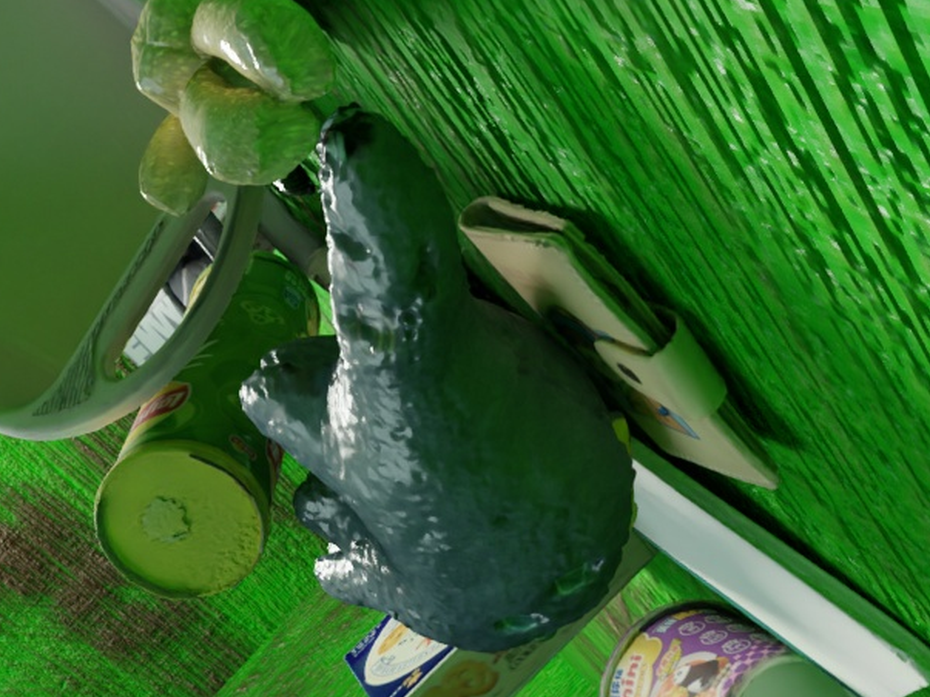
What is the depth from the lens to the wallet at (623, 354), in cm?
46.1
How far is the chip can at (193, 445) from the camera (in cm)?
66.1
